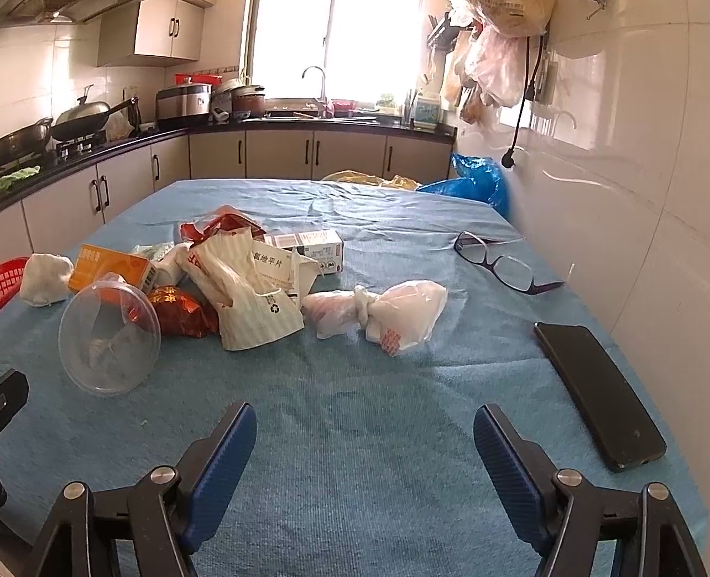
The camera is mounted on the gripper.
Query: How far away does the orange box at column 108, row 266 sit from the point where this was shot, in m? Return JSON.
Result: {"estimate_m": 0.255}
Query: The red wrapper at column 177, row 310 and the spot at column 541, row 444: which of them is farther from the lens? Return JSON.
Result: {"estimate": "red wrapper at column 177, row 310"}
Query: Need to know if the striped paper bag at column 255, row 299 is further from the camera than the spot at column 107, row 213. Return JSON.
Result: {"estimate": false}
